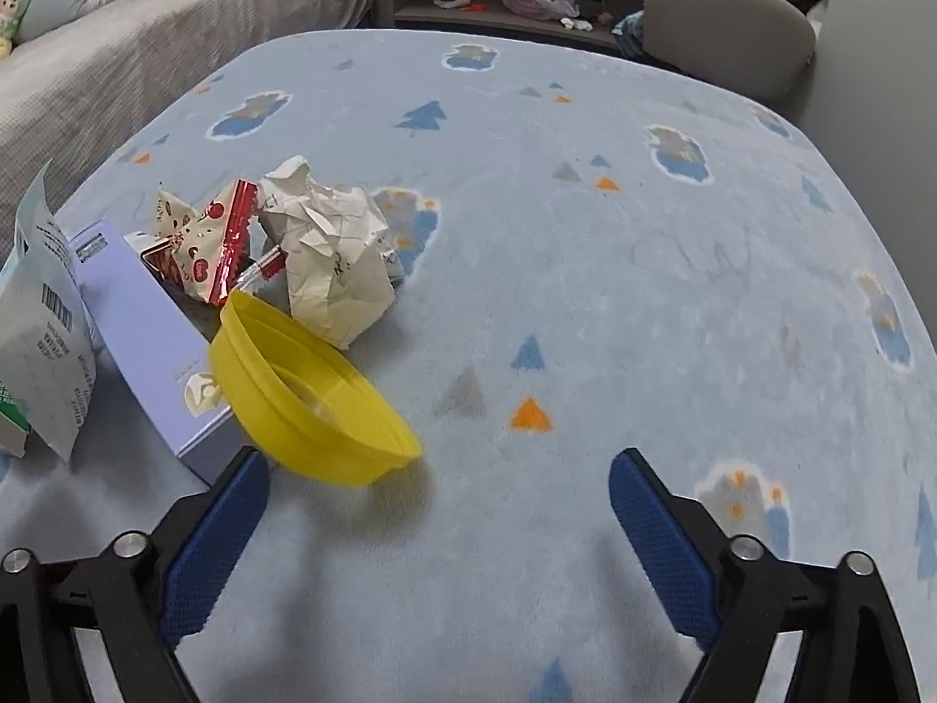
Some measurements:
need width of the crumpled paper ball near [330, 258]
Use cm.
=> 3.7 centimetres
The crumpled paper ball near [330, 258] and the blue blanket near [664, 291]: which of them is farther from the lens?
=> The blue blanket
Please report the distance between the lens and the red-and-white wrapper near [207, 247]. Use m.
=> 0.144 metres
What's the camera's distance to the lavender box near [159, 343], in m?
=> 0.134 metres
